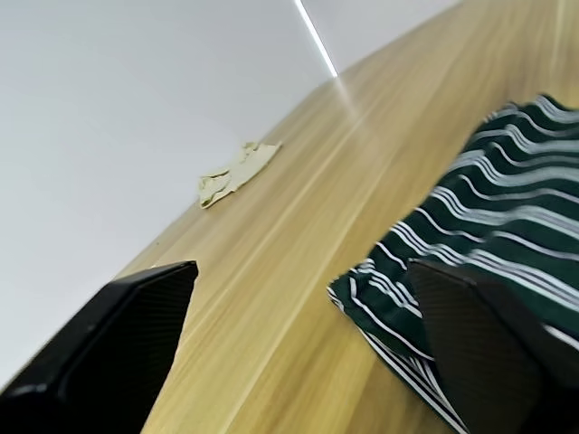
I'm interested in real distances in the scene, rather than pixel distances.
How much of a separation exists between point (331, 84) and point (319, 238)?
0.717 m

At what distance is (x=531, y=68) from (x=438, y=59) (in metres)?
0.225

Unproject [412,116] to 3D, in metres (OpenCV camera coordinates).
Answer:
(0.159, -0.160, 0.369)

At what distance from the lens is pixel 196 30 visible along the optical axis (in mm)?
662

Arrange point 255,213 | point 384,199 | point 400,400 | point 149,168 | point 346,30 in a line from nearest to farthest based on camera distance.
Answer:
point 400,400 < point 384,199 < point 255,213 < point 149,168 < point 346,30

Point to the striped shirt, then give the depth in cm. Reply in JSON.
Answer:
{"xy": [488, 208], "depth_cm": 18.0}

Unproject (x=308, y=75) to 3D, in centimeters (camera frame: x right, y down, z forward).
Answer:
(4.5, -50.9, 87.2)

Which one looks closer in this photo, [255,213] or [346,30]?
[255,213]

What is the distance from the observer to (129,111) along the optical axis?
593mm

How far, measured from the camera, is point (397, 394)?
0.454 ft

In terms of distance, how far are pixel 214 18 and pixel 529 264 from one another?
0.842 metres

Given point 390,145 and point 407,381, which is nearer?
point 407,381

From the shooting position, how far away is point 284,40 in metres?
0.809

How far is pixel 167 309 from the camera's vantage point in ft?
0.257

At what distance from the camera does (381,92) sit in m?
0.522

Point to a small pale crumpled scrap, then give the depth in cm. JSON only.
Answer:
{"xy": [237, 173], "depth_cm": 65.5}

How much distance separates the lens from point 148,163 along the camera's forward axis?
2.040ft

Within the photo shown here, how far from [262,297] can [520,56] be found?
1.321 feet

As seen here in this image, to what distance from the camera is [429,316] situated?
87 millimetres
